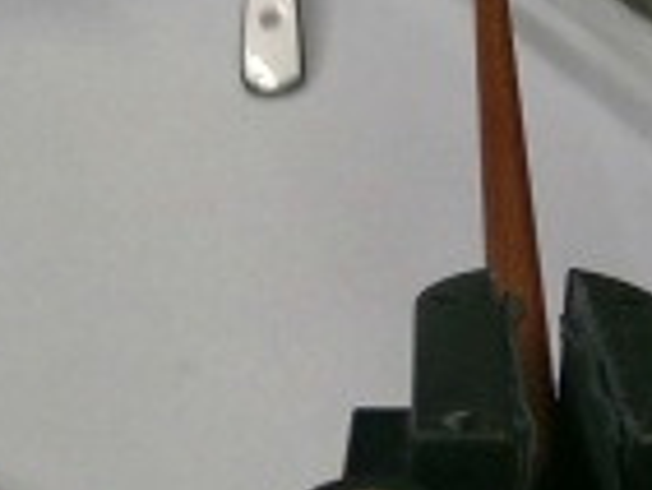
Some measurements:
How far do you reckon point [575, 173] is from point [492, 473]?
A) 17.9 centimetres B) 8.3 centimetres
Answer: A
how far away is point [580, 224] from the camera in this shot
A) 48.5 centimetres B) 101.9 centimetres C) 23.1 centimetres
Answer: C
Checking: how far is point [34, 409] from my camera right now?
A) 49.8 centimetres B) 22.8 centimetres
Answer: B
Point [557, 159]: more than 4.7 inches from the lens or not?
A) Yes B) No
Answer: A
